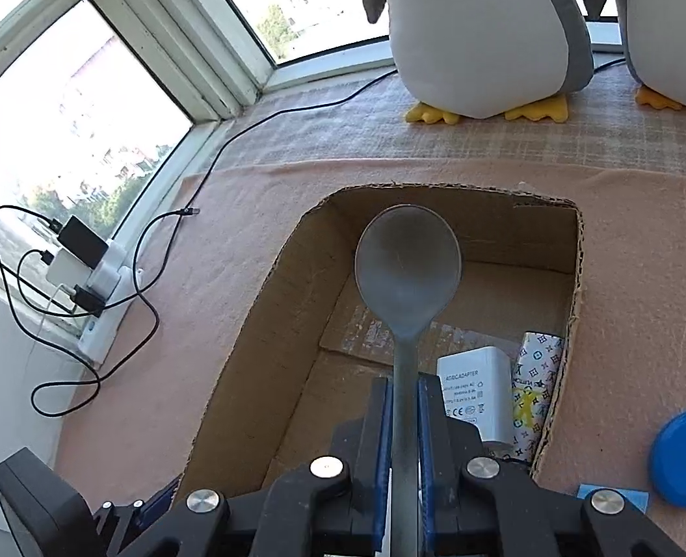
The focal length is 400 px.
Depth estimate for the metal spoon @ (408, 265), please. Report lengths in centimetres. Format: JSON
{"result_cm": 13.7}
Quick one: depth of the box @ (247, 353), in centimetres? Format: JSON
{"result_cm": 23.0}
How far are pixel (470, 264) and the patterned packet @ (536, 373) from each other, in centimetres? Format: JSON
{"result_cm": 8.9}
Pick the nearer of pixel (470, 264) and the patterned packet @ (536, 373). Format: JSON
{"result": "patterned packet @ (536, 373)"}
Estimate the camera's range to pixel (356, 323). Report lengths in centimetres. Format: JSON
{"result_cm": 26.1}
